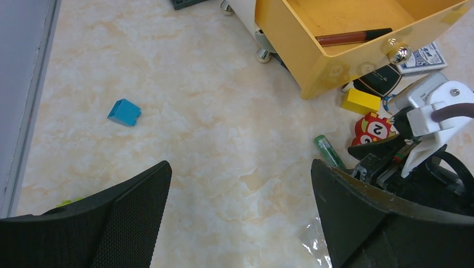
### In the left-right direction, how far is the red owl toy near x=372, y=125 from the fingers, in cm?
20.0 cm right, roughly.

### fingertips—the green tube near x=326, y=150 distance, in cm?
Looks like 23.7 cm.

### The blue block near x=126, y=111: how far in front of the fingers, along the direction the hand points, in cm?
Around 17.2 cm forward.

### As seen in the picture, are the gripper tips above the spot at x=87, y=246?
Yes.

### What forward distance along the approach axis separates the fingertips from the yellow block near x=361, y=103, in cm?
Approximately 19.7 cm.

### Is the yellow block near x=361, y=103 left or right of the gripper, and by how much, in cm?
Roughly 18.6 cm right.

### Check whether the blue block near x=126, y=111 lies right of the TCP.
no

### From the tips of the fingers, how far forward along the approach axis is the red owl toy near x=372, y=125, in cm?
The red owl toy near x=372, y=125 is 16.5 cm ahead.

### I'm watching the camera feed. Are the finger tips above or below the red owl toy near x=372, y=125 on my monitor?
In the picture, the finger tips are below the red owl toy near x=372, y=125.

